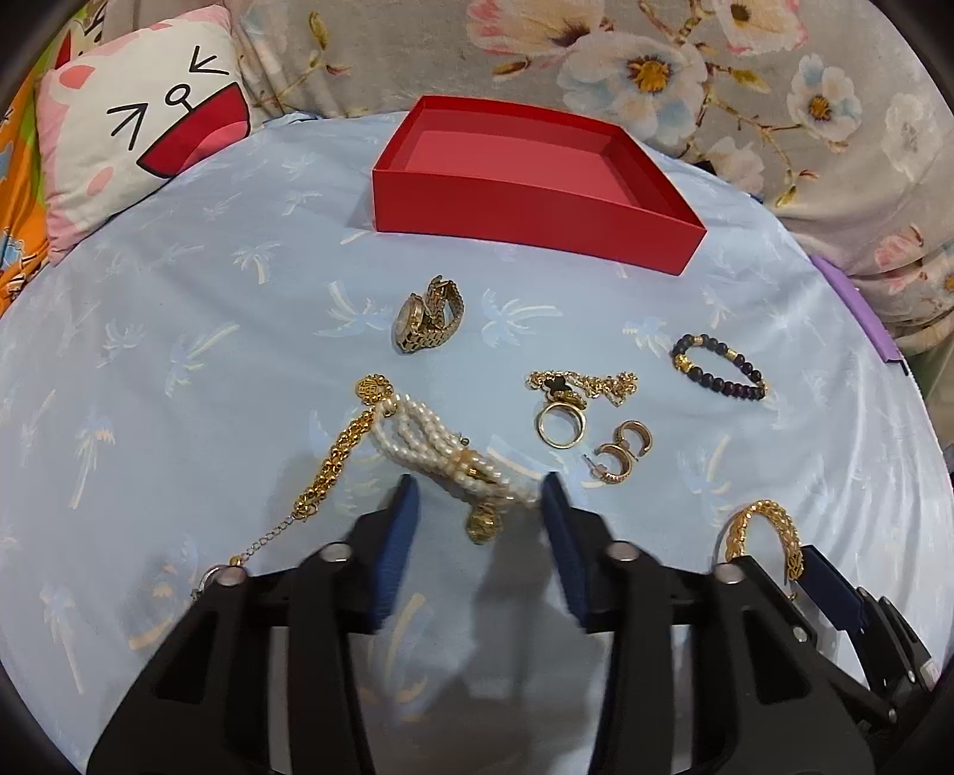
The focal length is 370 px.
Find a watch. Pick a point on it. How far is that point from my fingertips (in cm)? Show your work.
Where the fingertips would meet: pixel (476, 482), depth ≈ 13.1 cm
Watch: pixel (422, 324), depth ≈ 16.3 cm
Ahead = object depth - fingertip depth = 16.3 - 13.1 = 3.2 cm
Right of the fingertips ≈ -2.5 cm
Down from the fingertips ≈ -6.3 cm
Total distance = sqrt(ahead^2 + right^2 + down^2) = sqrt(3.2^2 + (-2.5)^2 + (-6.3)^2) = 7.5 cm
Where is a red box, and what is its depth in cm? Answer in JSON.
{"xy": [498, 170], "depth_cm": 31.0}
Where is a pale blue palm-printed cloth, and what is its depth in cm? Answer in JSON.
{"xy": [180, 369], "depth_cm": 14.1}
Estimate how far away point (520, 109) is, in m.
0.337
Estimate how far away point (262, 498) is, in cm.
11.5
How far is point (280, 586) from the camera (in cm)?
6.8
